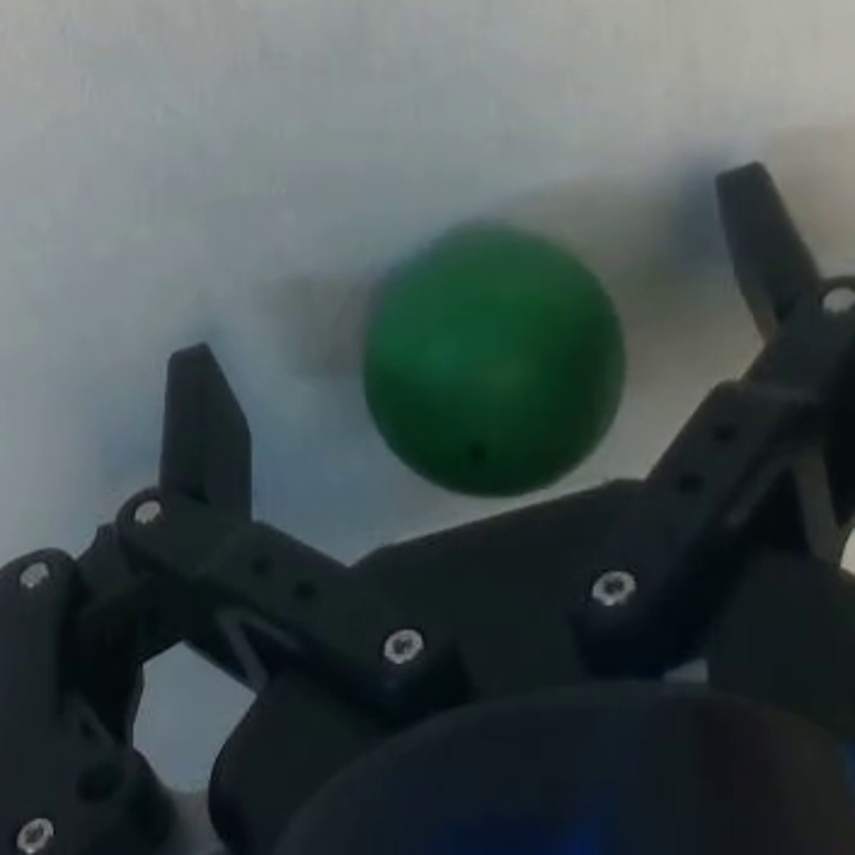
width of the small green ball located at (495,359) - 0.04 m
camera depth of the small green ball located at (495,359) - 0.22 m
